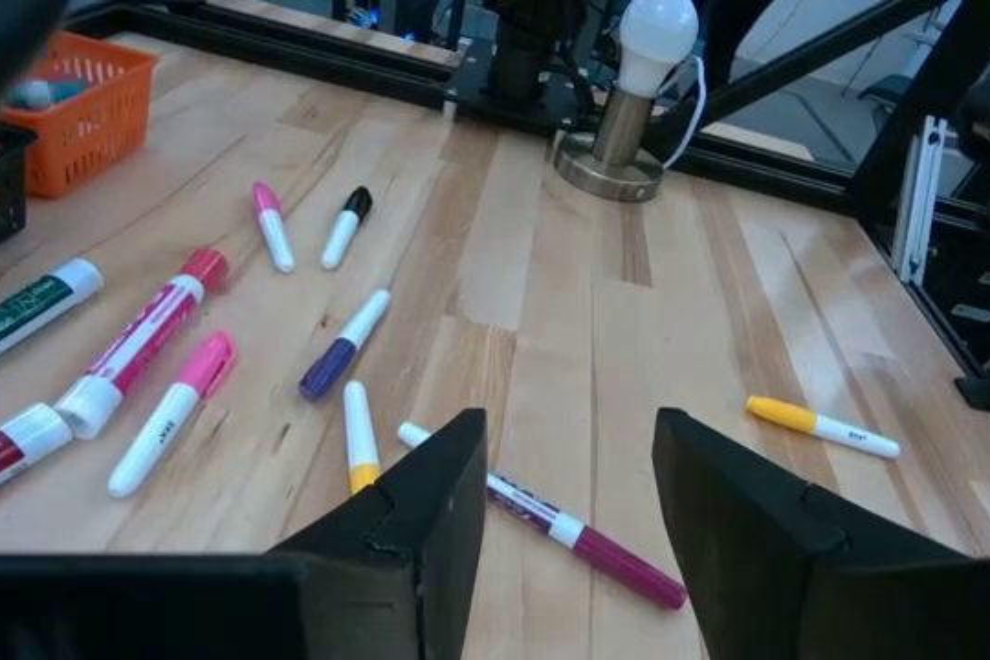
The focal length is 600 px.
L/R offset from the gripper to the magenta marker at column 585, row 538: 0.6 inches right
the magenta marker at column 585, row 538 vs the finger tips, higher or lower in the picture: lower
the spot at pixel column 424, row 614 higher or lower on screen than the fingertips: lower
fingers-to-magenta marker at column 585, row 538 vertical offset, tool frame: 4.0 inches down
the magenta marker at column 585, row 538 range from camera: 9.3 inches
